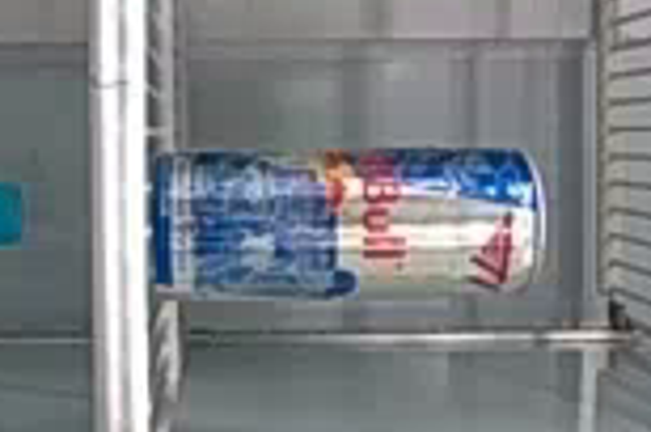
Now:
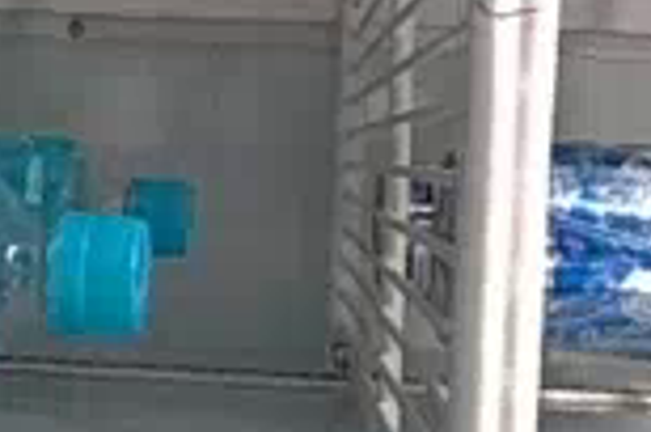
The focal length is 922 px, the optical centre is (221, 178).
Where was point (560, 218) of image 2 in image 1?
[198, 204]
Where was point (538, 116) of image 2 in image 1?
[132, 148]
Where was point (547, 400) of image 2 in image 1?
[342, 343]
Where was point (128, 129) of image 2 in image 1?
out of view
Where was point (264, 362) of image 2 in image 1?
hidden
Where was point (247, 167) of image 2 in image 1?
hidden
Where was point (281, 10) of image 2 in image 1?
hidden
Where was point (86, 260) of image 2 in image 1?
out of view
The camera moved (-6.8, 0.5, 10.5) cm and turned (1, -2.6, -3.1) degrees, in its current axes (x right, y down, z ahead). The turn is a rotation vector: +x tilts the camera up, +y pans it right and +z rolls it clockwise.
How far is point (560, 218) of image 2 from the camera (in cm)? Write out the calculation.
Same point in image 1: (198, 204)
Lens distortion: small
With the camera's turn undone = (198, 204) rotated by (-1, 2.6, 3.1) degrees = (238, 220)
Parallax in x = 238 - 560 = -322 px
Pixels from centre = 238 - 221 = 17 px
Depth = (focal length * move right - pixels from centre * move ahead) / parallax = (922 * (-6.8) - 17 * 10.5) / (-322) = (-6269.6 - 178.5) / (-322) = -6448.1 / (-322) = 20.0 cm
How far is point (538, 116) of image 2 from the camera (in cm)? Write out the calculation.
Same point in image 1: (132, 148)
Lens distortion: small
With the camera's turn undone = (132, 148) rotated by (-1, 2.6, 3.1) degrees = (175, 161)
Parallax in x = 175 - 538 = -363 px
Pixels from centre = 175 - 221 = -46 px
Depth = (focal length * move right - pixels from centre * move ahead) / parallax = (922 * (-6.8) - (-46) * 10.5) / (-363) = (-6269.6 - (-483)) / (-363) = -5786.6 / (-363) = 15.9 cm
